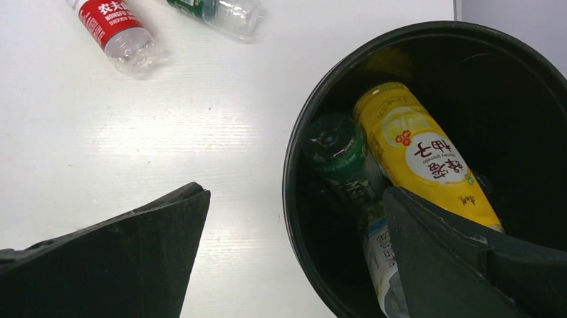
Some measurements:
(1) Suppose you trimmed away the right half of the picture. Would most of the yellow bottle located at (416,154) remain?
Solution: no
(2) Suppose the picture is rotated 360 degrees. Which side of the gripper would the yellow bottle located at (416,154) then be on, right or left?
Solution: right
